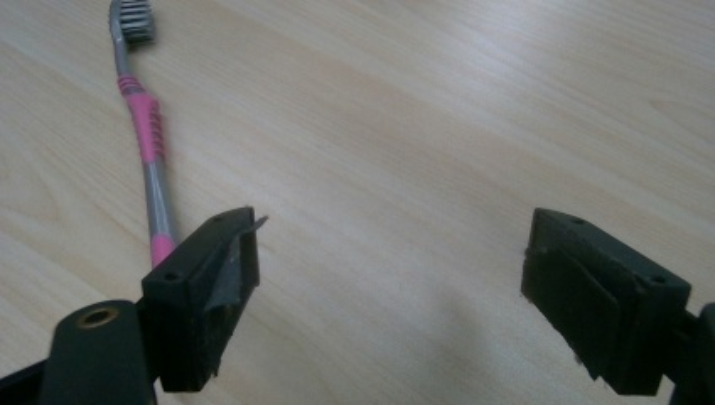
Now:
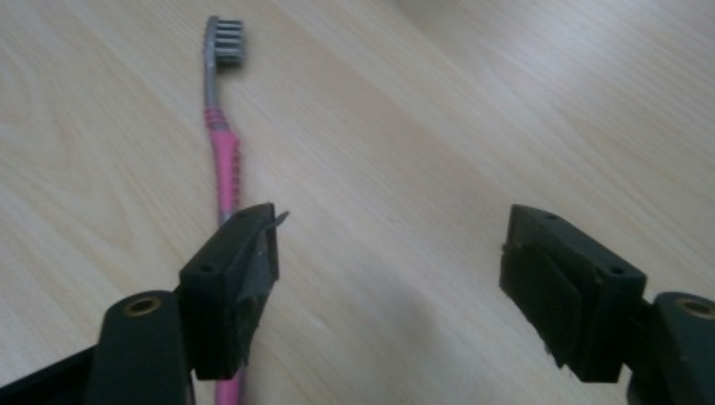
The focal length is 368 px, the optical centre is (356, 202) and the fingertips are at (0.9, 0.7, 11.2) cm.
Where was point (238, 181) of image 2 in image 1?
[160, 137]
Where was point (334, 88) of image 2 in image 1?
[250, 47]
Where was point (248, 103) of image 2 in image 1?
[165, 72]
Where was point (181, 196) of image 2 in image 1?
[106, 163]
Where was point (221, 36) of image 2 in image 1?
[126, 13]
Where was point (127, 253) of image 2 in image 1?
[56, 226]
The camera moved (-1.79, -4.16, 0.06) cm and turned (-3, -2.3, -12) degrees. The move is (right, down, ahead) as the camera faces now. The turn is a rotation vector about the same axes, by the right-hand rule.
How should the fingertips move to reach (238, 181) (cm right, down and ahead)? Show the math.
Same point in image 1: (160, 137)
Lens distortion: small
With the camera's turn undone = (160, 137) rotated by (3, 2.3, 12) degrees = (196, 81)
Disparity in y = 81 - 181 = -100 px
Pixels from centre = 81 - 202 = -121 px
Depth = (focal length × move down - pixels from centre × move ahead) / disparity = (368 × (-4.16) - (-121) × 0.06) / (-100) = (-1530.88 - (-7.26)) / (-100) = -1523.62 / (-100) = 15.2 cm
Right of the camera = (x - centre x) × depth / focal length = (238 - 356) × 15.2 / 368 = -4.9 cm
Down from the camera = (y - centre y) × depth / focal length = (181 - 202) × 15.2 / 368 = -0.9 cm
Offset = (right, down, depth) - fingertips = (-4.9, -0.9, 15.2) - (0.9, 0.7, 11.2) = (-5.8, -1.6, 4.0) cm
Between the fingers? no
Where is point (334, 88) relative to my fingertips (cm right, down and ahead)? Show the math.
Same point in image 1: (250, 47)
Lens distortion: small
With the camera's turn undone = (250, 47) rotated by (3, 2.3, 12) degrees = (300, 8)
Disparity in y = 8 - 88 = -80 px
Pixels from centre = 8 - 202 = -194 px
Depth = (focal length × move down - pixels from centre × move ahead) / disparity = (368 × (-4.16) - (-194) × 0.06) / (-80) = (-1530.88 - (-11.64)) / (-80) = -1519.24 / (-80) = 19.0 cm
Right of the camera = (x - centre x) × depth / focal length = (334 - 356) × 19.0 / 368 = -1.1 cm
Down from the camera = (y - centre y) × depth / focal length = (88 - 202) × 19.0 / 368 = -5.9 cm
Offset = (right, down, depth) - fingertips = (-1.1, -5.9, 19.0) - (0.9, 0.7, 11.2) = (-2.0, -6.6, 7.8) cm
Between the fingers? no
